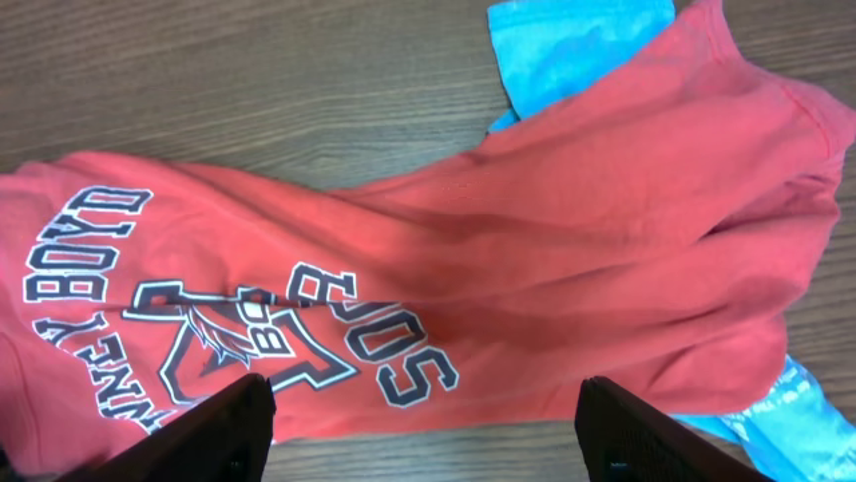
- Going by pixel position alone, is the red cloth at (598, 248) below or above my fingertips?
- above
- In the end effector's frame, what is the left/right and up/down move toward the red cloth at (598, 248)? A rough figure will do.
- right by 11 cm; down by 5 cm
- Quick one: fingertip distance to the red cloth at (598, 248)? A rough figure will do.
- 22 cm
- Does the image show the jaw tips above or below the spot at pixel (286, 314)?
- below
